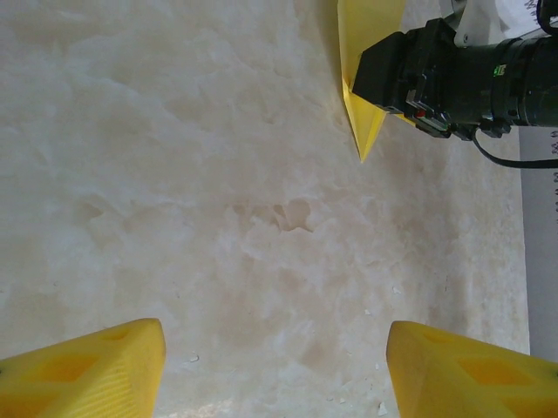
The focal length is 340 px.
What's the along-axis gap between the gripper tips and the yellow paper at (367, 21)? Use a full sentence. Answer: For the fingertips to be even with the yellow paper at (367, 21), the arm must advance 32.2 cm.
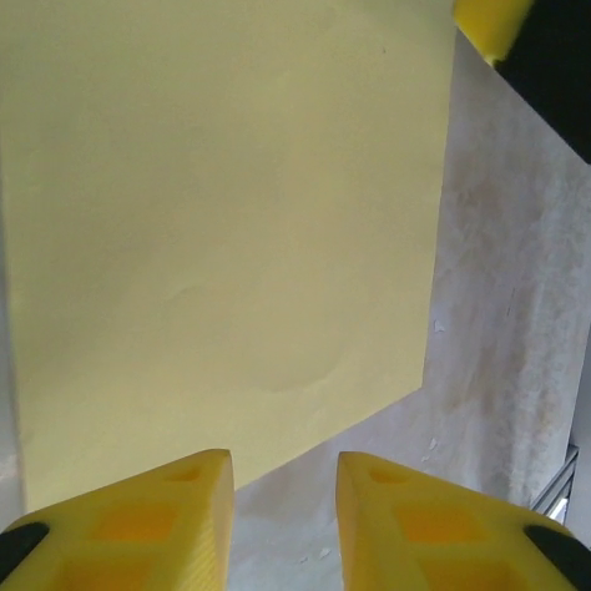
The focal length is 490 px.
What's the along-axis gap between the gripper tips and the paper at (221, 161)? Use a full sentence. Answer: For the fingertips to be even with the paper at (221, 161), the arm must advance 6.8 cm.
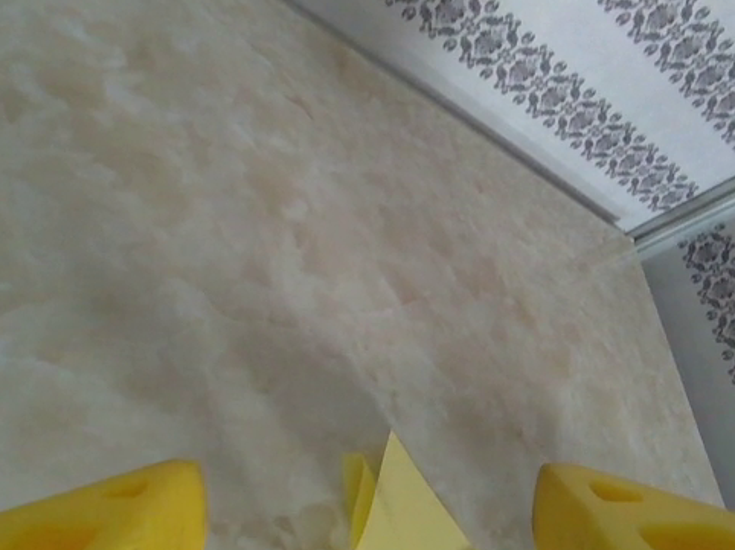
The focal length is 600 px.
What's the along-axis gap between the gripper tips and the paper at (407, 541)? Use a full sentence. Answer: For the fingertips to be even with the paper at (407, 541), the arm must advance 17.6 cm.
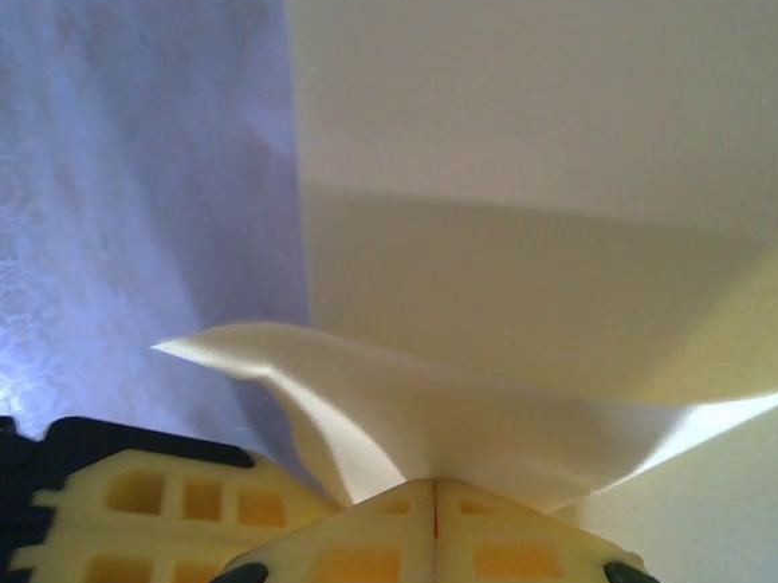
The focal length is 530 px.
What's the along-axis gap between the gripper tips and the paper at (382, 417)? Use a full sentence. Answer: For the fingertips to be even with the paper at (382, 417), the arm must advance 1.2 cm.
